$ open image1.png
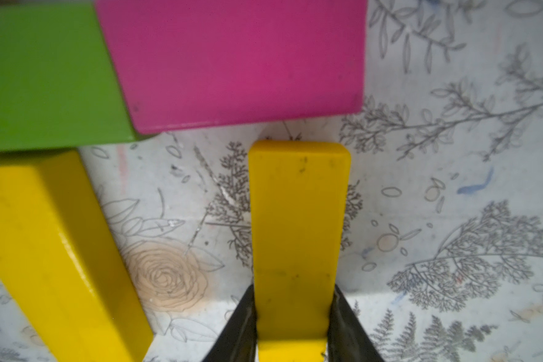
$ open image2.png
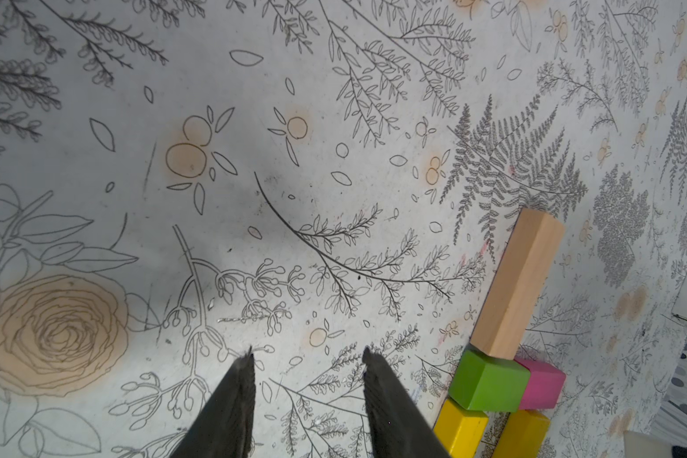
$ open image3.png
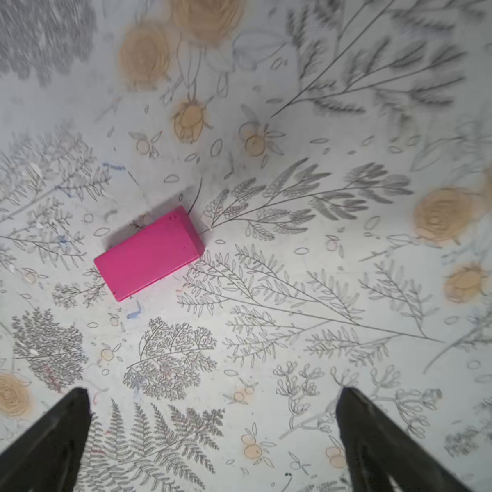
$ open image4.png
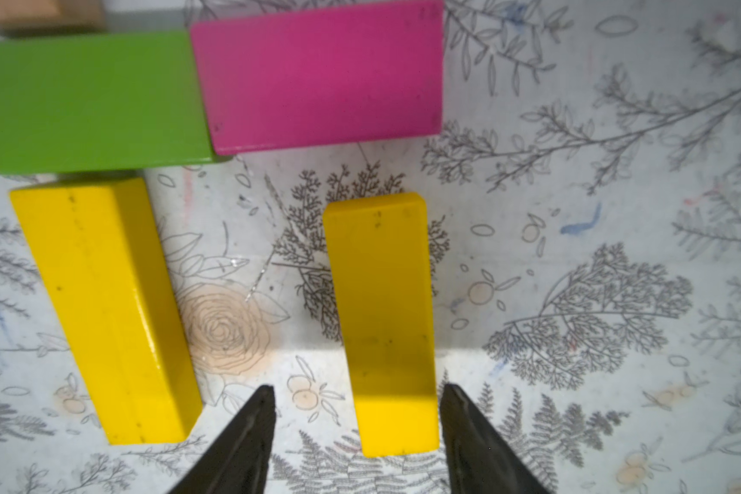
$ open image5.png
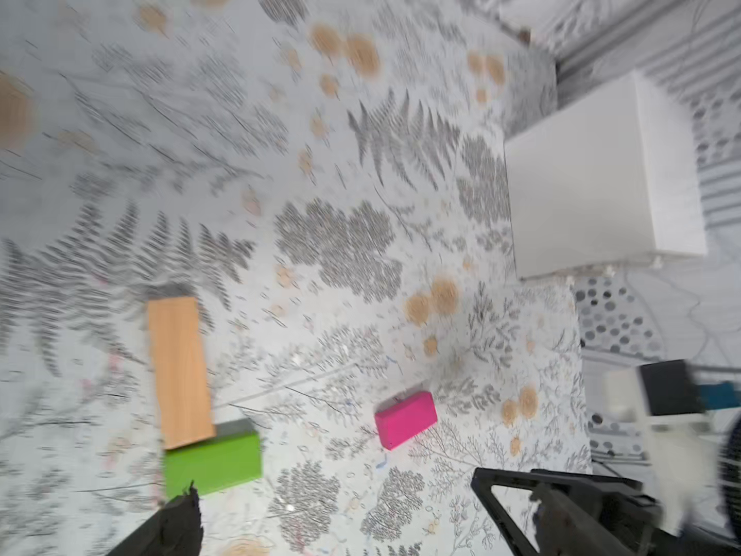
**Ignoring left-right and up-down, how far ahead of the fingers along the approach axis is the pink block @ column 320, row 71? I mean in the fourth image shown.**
0.019 metres.

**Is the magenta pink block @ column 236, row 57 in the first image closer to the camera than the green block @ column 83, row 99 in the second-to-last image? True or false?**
True.

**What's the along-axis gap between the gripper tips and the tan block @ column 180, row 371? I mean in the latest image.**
0.120 metres.

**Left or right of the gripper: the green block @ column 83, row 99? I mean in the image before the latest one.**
Left.

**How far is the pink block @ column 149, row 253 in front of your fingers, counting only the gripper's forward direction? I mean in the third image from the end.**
0.077 metres.

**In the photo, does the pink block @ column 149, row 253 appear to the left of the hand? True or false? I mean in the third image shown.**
True.

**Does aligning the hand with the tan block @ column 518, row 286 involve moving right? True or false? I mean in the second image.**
True.

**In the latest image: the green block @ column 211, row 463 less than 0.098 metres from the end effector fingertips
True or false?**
False.

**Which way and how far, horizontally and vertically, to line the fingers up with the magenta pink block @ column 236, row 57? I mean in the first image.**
0.014 metres left / 0.090 metres up.

